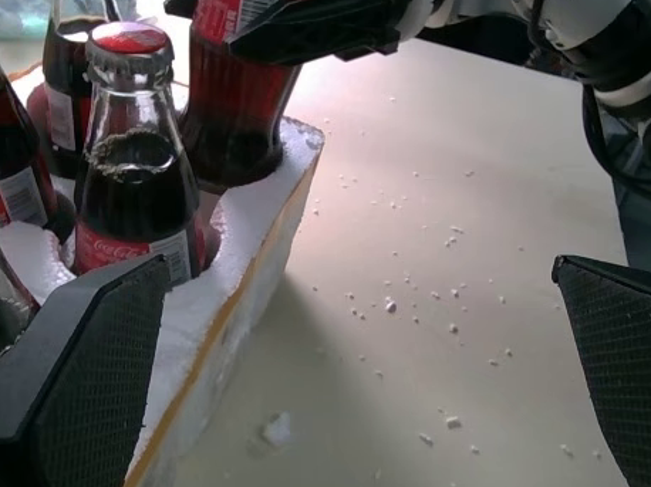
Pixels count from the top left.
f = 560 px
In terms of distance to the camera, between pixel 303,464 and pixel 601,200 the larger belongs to pixel 601,200.
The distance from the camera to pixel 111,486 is 7.5 centimeters.
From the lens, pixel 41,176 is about 23.5 centimeters away.
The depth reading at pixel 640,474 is 7.9 centimeters.
